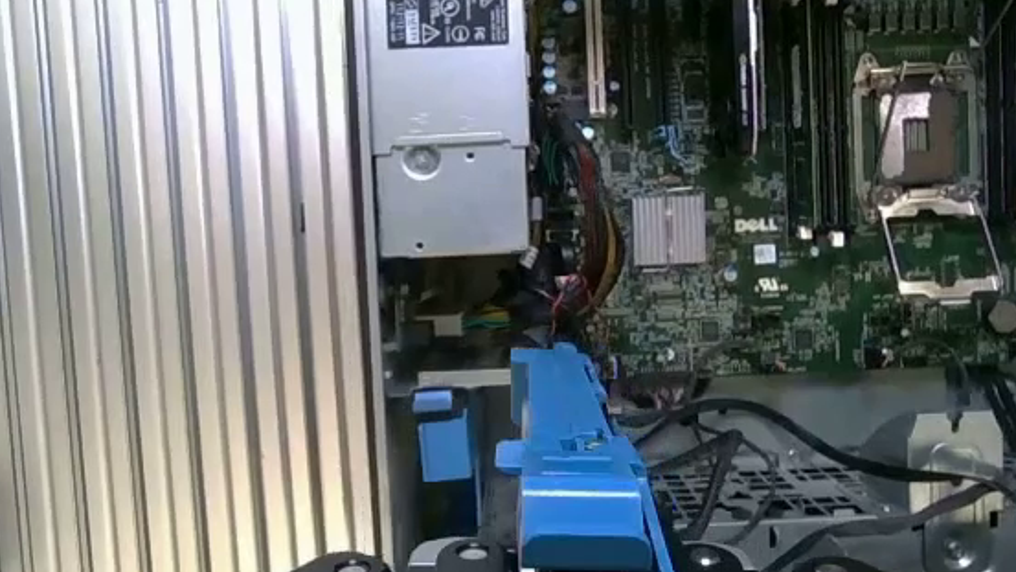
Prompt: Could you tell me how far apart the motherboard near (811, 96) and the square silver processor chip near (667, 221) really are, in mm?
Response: ~117 mm

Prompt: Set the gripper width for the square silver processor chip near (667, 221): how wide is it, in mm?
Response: ~45 mm

